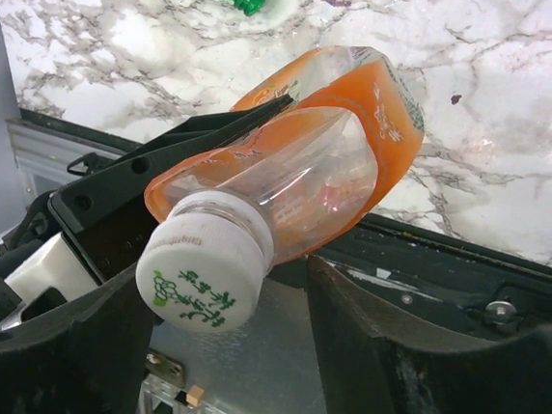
[request] Suppose a radar at the camera lens pinged once. Would the echo off the green bottle @ [246, 1] arrive after the echo off the white cap @ [203, 266]? Answer in JSON.
[reply] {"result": "yes"}
[request] If the camera fired its flash, would the green bottle @ [246, 1] catch less of that light than the white cap @ [203, 266]? Answer in JSON.
[reply] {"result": "yes"}
